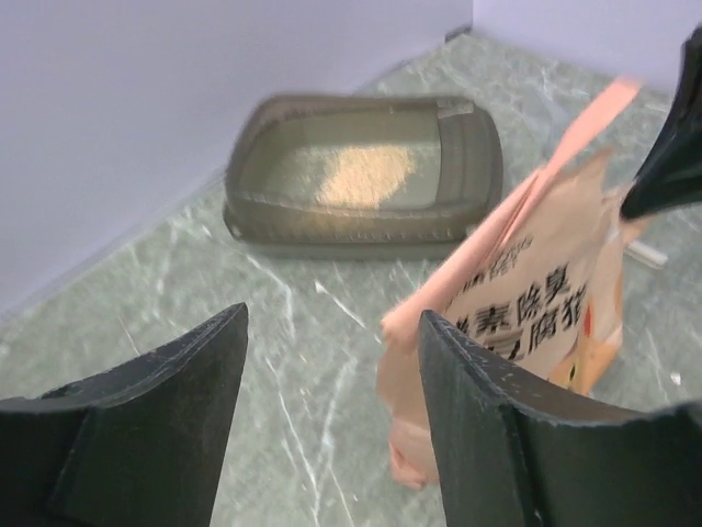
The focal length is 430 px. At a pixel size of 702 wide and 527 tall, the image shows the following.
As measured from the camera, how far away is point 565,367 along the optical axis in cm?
30.6

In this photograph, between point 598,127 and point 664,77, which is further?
point 664,77

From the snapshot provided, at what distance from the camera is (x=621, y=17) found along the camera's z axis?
674mm

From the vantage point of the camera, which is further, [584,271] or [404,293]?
[404,293]

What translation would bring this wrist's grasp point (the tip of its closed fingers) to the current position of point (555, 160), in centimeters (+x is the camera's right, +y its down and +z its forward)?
(10.6, -6.9, 5.8)

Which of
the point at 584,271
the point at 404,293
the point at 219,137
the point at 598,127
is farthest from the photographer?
the point at 219,137

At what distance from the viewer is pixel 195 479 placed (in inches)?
4.03

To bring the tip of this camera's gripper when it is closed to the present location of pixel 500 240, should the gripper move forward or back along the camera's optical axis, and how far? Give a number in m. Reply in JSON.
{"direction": "forward", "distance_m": 0.059}

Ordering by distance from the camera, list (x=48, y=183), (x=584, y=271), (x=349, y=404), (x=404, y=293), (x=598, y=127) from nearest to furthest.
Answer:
(x=598, y=127) < (x=584, y=271) < (x=349, y=404) < (x=404, y=293) < (x=48, y=183)

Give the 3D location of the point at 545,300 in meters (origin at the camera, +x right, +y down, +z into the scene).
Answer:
(0.116, 0.020, 0.254)

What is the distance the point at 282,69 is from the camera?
2.315 ft

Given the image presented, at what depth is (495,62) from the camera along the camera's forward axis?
787 mm

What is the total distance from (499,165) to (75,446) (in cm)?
53.5

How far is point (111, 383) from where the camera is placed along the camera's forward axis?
82 millimetres

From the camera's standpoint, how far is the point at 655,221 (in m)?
0.516

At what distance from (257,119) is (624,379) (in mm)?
543

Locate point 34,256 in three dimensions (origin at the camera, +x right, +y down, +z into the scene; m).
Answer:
(-0.457, -0.014, 0.616)

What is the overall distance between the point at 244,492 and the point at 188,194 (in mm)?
477

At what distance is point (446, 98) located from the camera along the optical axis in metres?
0.594

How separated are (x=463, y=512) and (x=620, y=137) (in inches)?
26.76

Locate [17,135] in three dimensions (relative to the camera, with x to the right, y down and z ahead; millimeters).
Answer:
(-411, -161, 524)

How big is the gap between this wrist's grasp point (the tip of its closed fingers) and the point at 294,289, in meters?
0.408

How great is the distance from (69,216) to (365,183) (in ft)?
1.421

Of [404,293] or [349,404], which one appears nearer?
[349,404]

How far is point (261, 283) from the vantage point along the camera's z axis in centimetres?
56.7

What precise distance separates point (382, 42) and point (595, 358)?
692 mm

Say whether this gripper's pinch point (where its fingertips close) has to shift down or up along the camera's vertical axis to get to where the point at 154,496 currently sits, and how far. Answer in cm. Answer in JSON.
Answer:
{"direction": "down", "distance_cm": 2.6}
